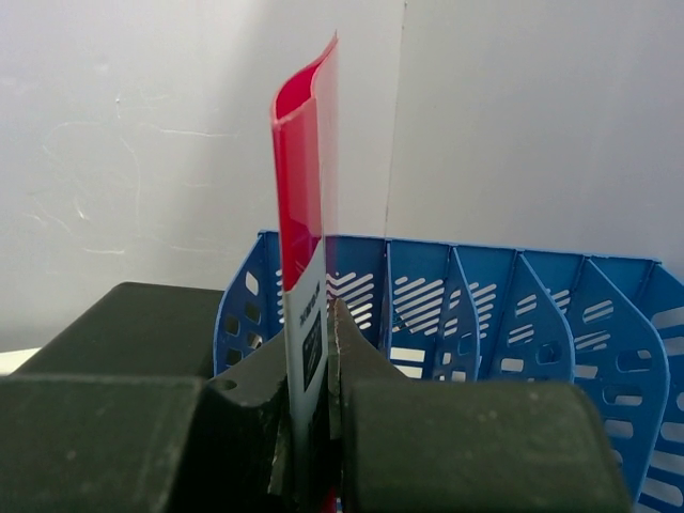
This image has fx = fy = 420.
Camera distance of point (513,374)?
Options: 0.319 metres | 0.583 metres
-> 0.319 metres
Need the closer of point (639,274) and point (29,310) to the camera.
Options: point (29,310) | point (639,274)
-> point (639,274)
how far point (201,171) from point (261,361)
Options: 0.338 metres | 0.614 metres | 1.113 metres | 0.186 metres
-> 0.614 metres
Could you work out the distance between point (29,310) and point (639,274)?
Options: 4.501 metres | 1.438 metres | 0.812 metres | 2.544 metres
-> 0.812 metres
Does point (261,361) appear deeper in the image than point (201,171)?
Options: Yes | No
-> No
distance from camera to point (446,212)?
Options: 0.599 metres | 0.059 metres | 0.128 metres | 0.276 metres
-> 0.599 metres
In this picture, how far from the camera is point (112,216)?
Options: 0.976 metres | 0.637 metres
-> 0.637 metres
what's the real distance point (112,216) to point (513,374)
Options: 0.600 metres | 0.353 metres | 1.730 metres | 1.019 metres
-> 0.600 metres
